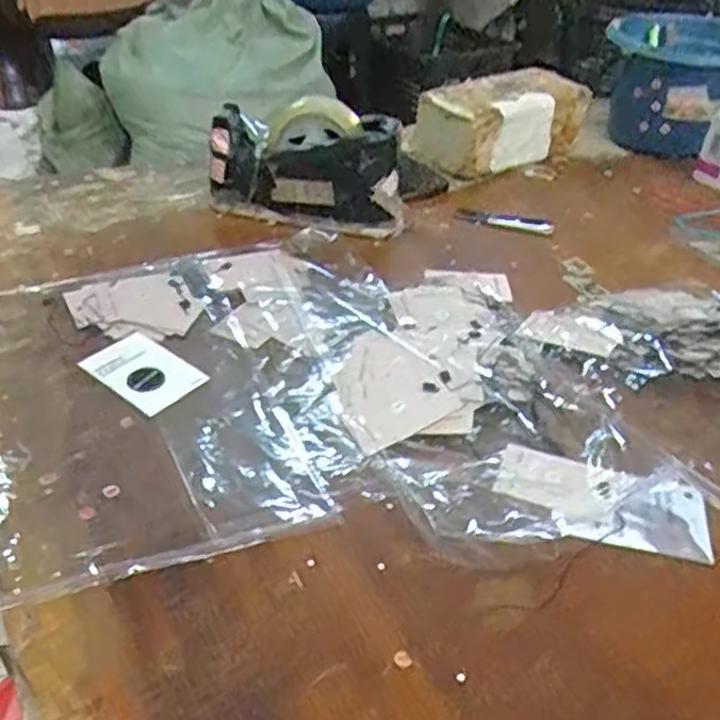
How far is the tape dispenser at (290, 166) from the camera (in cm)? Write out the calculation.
Opposite edges: (209, 145), (398, 174)
True size ~ 20.2 cm
Apparent size = sqrt((398 - 209)**2 + (174 - 145)**2) = 191 px
Focal length ~ 780 px
Depth = focal length * true size / apparent size = 780 * 20.2 / 191 = 82.5 cm
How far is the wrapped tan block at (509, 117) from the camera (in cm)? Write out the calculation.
Opposite edges: (403, 145), (593, 98)
True size ~ 24.0 cm
Apparent size = sqrt((593 - 403)**2 + (145 - 98)**2) = 196 px
Depth = focal length * true size / apparent size = 780 * 24.0 / 196 = 95.5 cm
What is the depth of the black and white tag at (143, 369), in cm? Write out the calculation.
Opposite edges: (78, 362), (208, 379)
True size ~ 10.7 cm
Apparent size = sqrt((208 - 78)**2 + (379 - 362)**2) = 131 px
Depth = focal length * true size / apparent size = 780 * 10.7 / 131 = 63.7 cm
